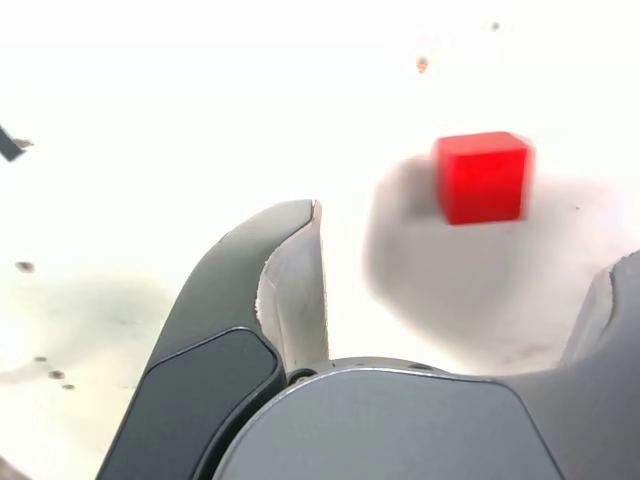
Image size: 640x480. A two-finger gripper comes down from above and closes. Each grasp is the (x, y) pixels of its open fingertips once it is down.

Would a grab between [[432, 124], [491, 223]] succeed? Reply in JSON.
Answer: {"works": true}

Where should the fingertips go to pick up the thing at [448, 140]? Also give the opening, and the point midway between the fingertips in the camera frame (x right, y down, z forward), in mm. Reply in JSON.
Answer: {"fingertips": [[414, 171], [532, 170]], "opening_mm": 66, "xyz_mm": [90, -40, 225]}

